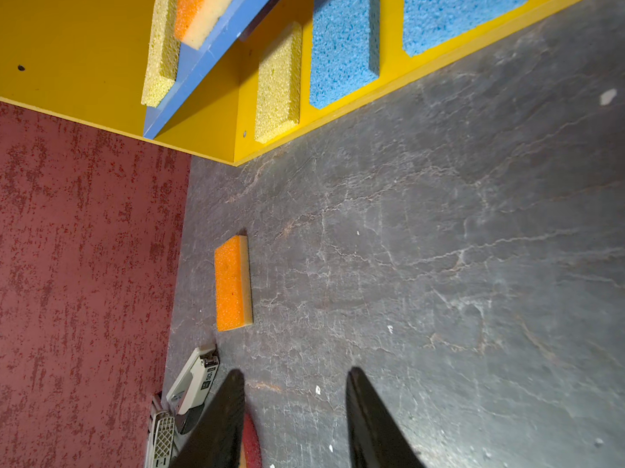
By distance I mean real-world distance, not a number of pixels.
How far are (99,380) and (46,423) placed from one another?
0.329 feet

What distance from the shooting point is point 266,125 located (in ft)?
1.184

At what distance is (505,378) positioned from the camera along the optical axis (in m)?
0.184

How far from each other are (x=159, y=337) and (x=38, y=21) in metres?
0.592

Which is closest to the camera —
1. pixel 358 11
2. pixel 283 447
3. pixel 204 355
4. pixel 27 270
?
pixel 358 11

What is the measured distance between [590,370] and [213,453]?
7.31 inches

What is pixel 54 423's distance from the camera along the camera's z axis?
1.786ft

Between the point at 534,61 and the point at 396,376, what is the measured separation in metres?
0.217

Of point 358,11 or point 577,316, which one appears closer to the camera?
point 577,316

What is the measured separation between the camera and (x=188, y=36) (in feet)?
0.686

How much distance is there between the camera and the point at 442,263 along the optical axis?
8.50 inches

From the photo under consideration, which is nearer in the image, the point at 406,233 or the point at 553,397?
the point at 553,397

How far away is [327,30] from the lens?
0.949ft

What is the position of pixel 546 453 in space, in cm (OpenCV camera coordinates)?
(12.1, 10.7, 16.9)

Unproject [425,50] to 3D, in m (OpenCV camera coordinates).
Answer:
(0.084, -0.130, 0.223)

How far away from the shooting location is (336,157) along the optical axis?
0.303 metres

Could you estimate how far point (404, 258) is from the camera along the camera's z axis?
0.238m

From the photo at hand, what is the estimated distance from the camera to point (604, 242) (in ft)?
0.522

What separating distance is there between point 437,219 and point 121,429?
30.31 inches

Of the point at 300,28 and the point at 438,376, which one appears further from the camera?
the point at 300,28

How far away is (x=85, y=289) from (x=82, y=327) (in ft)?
0.238

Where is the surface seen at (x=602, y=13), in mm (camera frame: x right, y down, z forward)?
(155, -111, 166)

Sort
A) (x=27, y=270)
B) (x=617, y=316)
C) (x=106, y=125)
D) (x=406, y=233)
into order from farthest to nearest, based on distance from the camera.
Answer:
1. (x=27, y=270)
2. (x=106, y=125)
3. (x=406, y=233)
4. (x=617, y=316)
